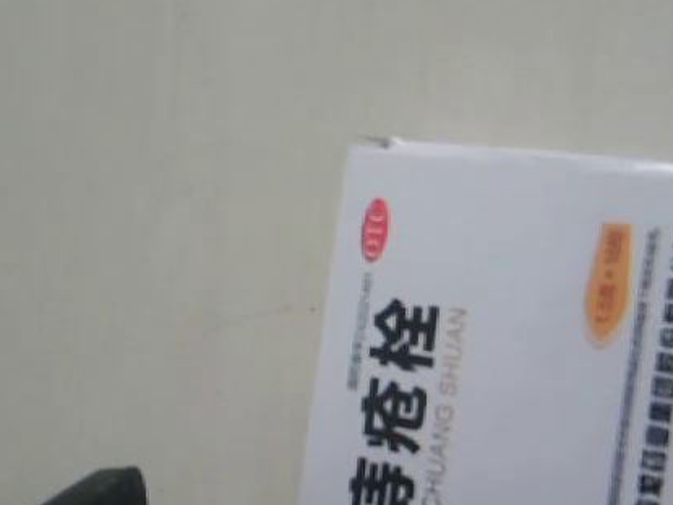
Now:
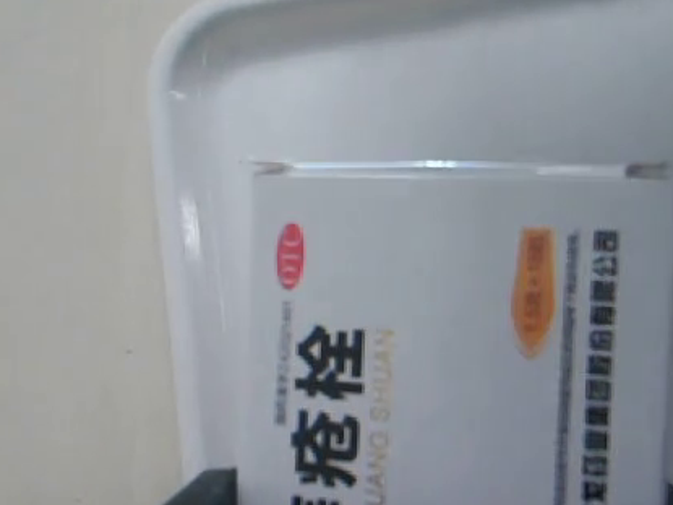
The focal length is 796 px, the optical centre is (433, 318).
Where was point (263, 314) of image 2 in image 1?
moved
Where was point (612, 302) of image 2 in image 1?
moved
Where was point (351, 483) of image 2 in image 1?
moved
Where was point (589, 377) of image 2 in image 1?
moved
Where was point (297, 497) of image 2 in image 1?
moved
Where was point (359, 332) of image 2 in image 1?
moved
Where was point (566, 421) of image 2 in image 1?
moved
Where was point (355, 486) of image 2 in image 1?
moved
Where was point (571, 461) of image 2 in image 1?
moved
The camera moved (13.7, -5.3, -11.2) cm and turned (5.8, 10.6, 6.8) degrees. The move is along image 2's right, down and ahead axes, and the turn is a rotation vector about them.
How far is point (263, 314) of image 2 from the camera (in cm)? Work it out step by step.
Match in image 1: it moved, so can't triangulate
Depth ≈ 11.4 cm
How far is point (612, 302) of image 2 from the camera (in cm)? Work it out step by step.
Match in image 1: it moved, so can't triangulate
Depth ≈ 10.3 cm
